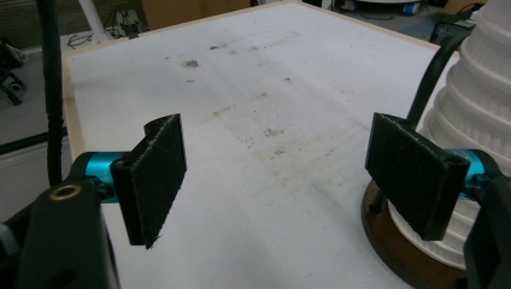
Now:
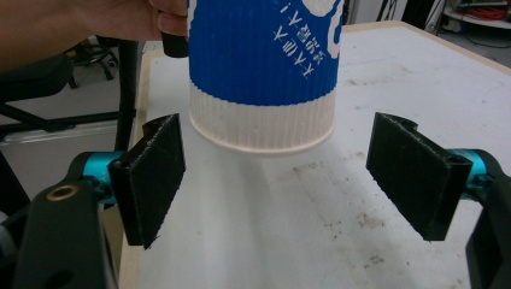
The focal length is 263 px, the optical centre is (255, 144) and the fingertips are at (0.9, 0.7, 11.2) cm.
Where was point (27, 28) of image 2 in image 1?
out of view
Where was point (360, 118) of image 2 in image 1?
[262, 71]
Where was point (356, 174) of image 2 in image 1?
[261, 107]
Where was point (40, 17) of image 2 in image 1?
out of view
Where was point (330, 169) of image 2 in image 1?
[242, 107]
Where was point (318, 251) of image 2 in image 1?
[238, 157]
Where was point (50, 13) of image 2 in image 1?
out of view
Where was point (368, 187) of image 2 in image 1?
[271, 113]
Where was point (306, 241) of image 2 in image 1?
[229, 153]
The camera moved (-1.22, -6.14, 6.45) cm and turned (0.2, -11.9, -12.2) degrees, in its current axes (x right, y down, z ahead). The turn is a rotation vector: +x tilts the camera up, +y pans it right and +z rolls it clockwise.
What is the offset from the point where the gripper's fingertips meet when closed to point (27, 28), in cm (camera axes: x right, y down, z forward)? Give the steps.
In image 1: out of view, so can't triangulate
Depth by eye ≈ 23.4 cm
Right of the camera ≈ -20.5 cm
Down from the camera ≈ -10.4 cm
Offset = (right, down, depth) - fingertips = (-20.5, -10.4, 23.4) - (0.9, 0.7, 11.2) = (-21.4, -11.1, 12.2) cm
Between the fingers? no
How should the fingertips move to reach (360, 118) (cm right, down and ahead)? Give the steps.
In image 1: (262, 71)
Lens distortion: small
Corrected for the turn = (262, 71) rotated by (-0.2, 11.9, 12.2) degrees = (333, 79)
Parallax in y = 79 - 118 = -39 px
Pixels from centre = 79 - 144 = -65 px
Depth = (focal length * move down - pixels from centre * move ahead) / parallax = (263 * (-6.14) - (-65) * 6.45) / (-39) = (-1614.82 - (-419.25)) / (-39) = -1195.57 / (-39) = 30.7 cm
Right of the camera = (x - centre x) * depth / focal length = (360 - 255) * 30.7 / 263 = 12.3 cm
Down from the camera = (y - centre y) * depth / focal length = (118 - 144) * 30.7 / 263 = -3.0 cm
Offset = (right, down, depth) - fingertips = (12.3, -3.0, 30.7) - (0.9, 0.7, 11.2) = (11.4, -3.7, 19.5) cm
Between the fingers? no
